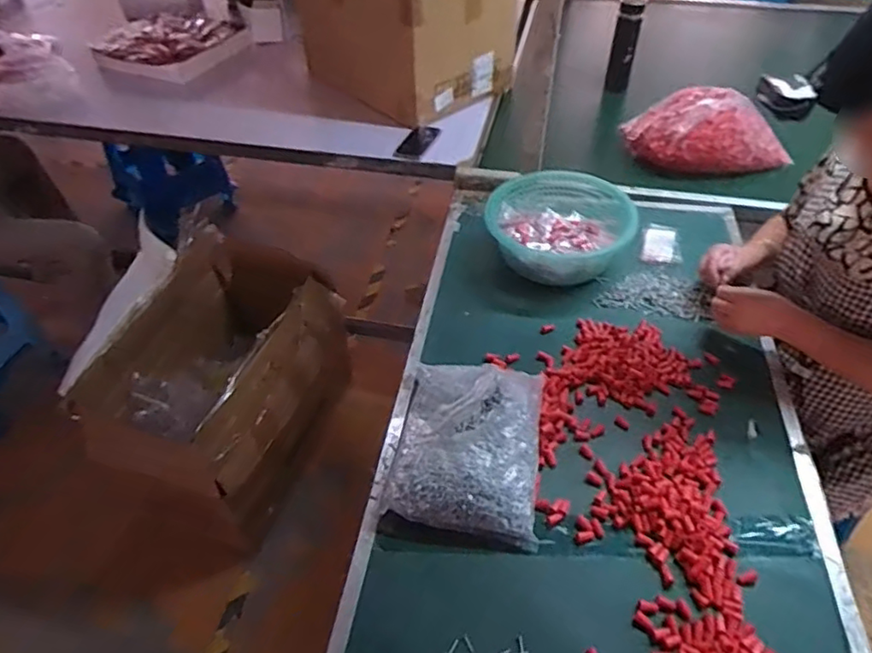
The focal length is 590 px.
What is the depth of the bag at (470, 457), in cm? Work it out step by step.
Endpoints: (460, 365), (460, 533)
Physical span: about 23.8 cm
Span in the image = 533 - 365 = 168 px
Depth = focal length * physical span / span in the image = 590 * 23.8 / 168 = 83.6 cm
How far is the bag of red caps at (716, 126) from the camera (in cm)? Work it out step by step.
Endpoints: (620, 132), (774, 132)
Physical span: about 35.5 cm
Span in the image = 774 - 620 = 154 px
Depth = focal length * physical span / span in the image = 590 * 35.5 / 154 = 136.0 cm
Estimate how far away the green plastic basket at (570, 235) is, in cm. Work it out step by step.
Endpoints: (485, 228), (639, 228)
Physical span: about 30.4 cm
Span in the image = 639 - 485 = 154 px
Depth = focal length * physical span / span in the image = 590 * 30.4 / 154 = 116.5 cm
